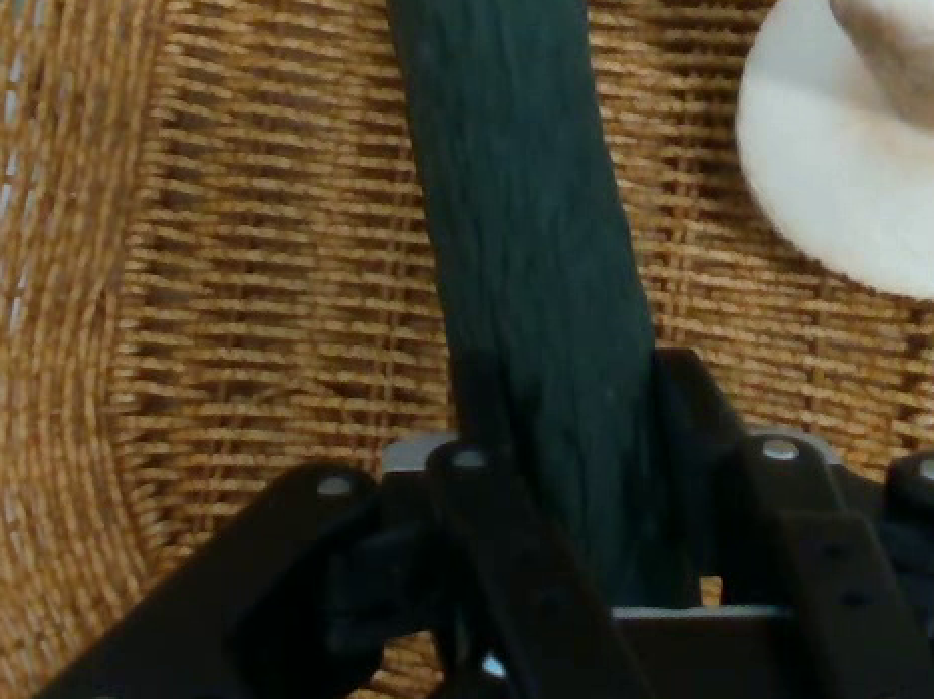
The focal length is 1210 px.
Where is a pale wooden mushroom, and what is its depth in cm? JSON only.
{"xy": [914, 83], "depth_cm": 19.0}
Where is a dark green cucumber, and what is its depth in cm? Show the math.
Location: (513, 161)
Edge pixels: (428, 220), (616, 186)
Span in the image = sqrt((616 - 428)^2 + (220 - 186)^2) = 191 px
True span: about 3.0 cm
Distance = focal length * true span / span in the image = 1210 * 3.0 / 191 = 19.0 cm
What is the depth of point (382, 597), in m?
0.142
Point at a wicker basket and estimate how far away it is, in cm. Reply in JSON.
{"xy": [39, 306], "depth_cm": 25.1}
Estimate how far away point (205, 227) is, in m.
0.261
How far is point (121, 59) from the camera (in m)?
0.261
